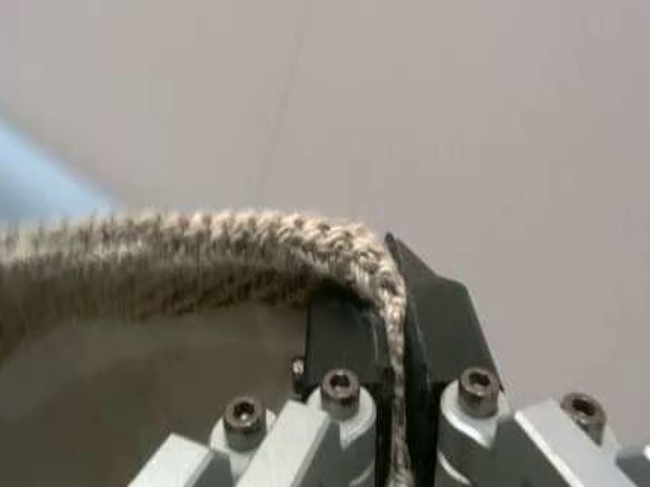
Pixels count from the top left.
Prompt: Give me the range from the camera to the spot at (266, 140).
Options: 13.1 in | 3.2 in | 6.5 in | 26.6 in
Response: 26.6 in

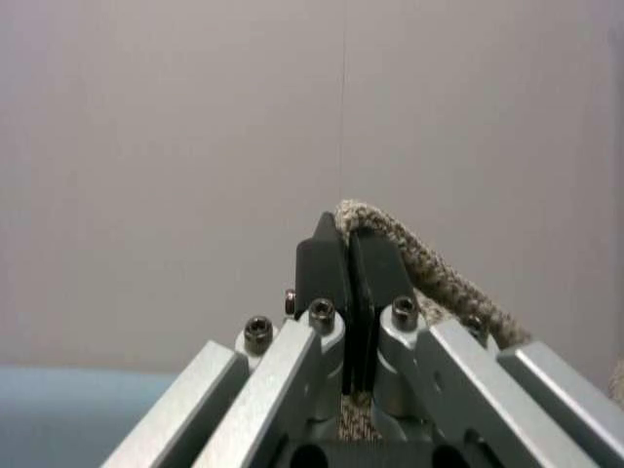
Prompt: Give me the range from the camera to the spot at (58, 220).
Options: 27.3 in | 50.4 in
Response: 27.3 in

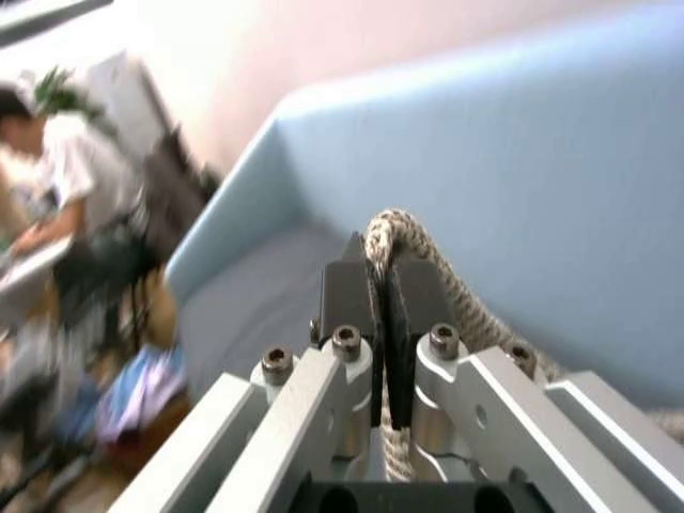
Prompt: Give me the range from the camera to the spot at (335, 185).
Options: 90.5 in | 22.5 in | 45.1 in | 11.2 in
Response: 45.1 in

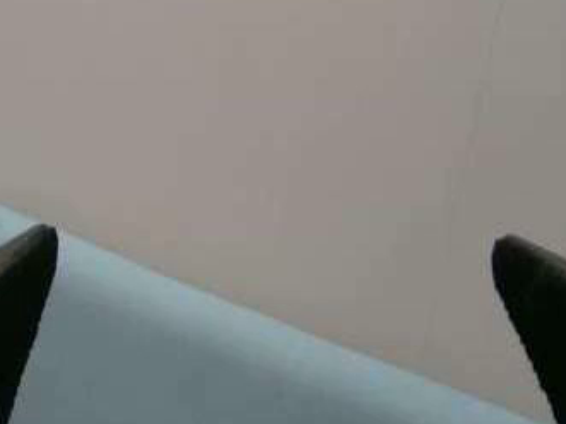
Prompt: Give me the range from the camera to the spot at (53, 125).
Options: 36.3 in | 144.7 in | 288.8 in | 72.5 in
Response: 36.3 in

